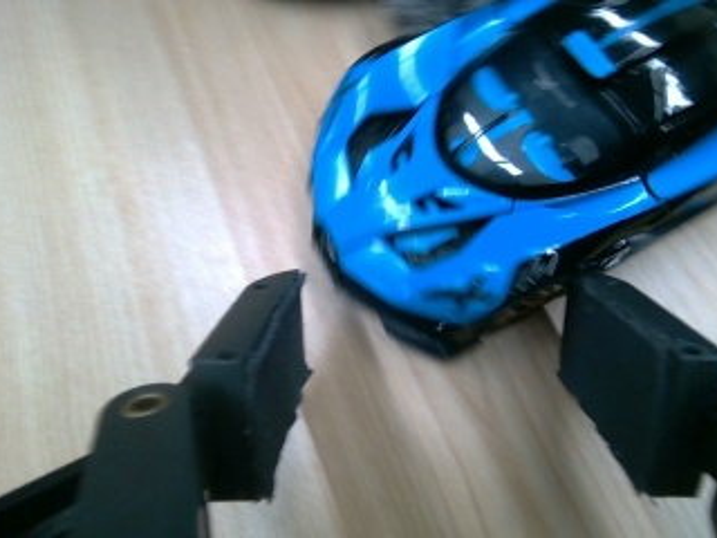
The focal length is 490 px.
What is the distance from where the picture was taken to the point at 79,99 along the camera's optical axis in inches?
6.10

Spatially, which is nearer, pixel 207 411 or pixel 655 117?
pixel 207 411

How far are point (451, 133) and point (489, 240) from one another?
0.96 inches

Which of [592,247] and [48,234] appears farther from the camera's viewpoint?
[48,234]

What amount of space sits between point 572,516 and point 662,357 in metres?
0.051

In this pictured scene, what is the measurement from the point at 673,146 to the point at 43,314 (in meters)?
0.153

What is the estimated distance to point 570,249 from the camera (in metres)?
0.088

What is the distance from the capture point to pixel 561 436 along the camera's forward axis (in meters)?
0.100

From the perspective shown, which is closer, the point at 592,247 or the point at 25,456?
the point at 592,247

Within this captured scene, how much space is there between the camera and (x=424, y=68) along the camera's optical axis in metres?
0.109

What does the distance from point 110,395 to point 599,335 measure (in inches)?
4.27

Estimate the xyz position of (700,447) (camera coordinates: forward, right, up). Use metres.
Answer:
(0.063, 0.047, -0.024)

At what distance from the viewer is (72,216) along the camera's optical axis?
140mm

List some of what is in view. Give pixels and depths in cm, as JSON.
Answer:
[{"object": "blue toy car", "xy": [523, 144], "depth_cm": 9.7}]

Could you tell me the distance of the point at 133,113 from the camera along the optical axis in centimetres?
15.0

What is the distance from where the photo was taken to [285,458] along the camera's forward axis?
10.8 cm

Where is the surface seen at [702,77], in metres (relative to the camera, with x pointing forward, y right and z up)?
(0.093, 0.069, 0.038)

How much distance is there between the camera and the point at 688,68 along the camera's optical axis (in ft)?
0.306
